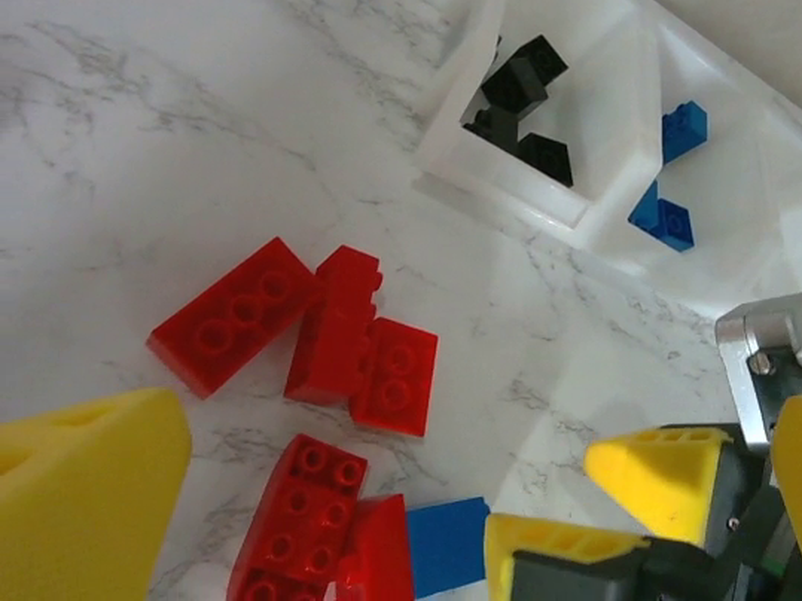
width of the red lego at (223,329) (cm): 3.1
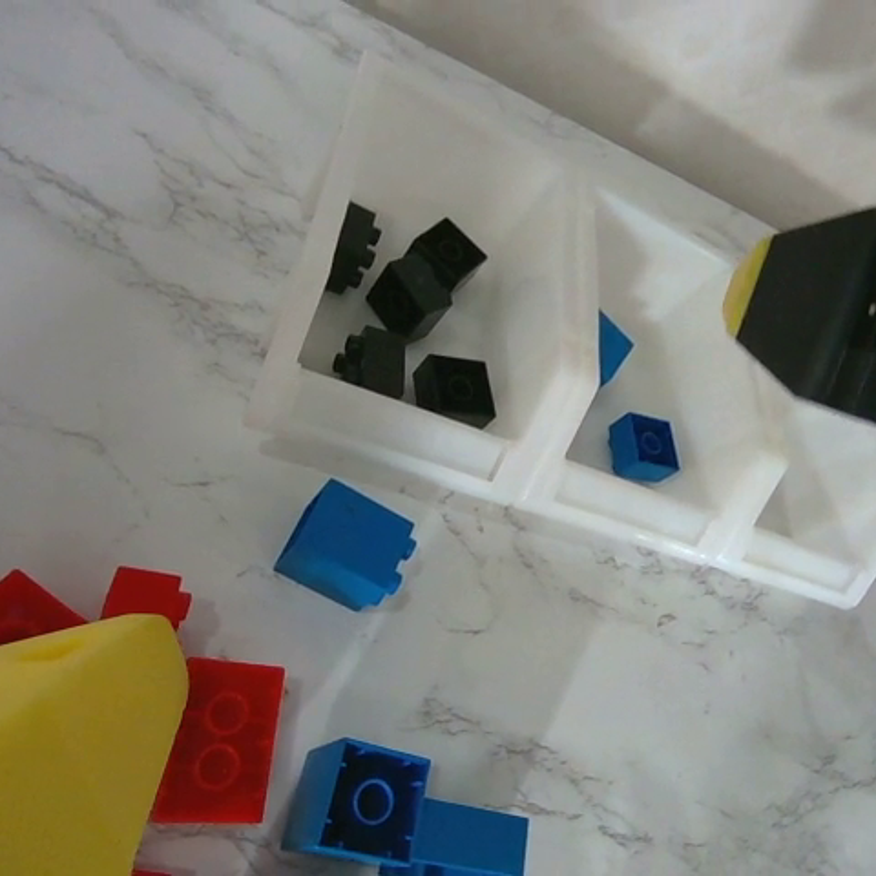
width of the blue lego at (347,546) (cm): 4.4
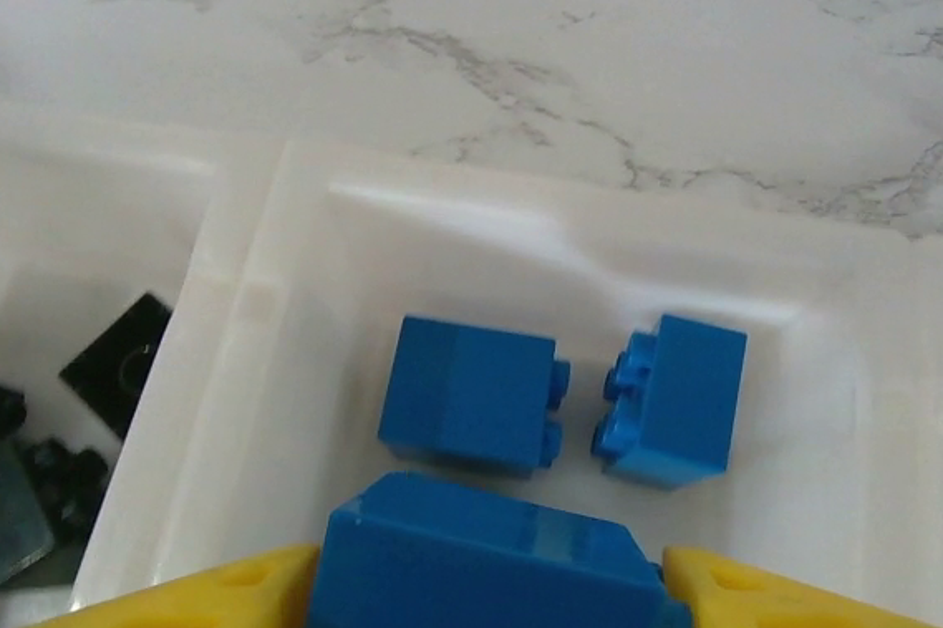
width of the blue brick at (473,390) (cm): 3.9
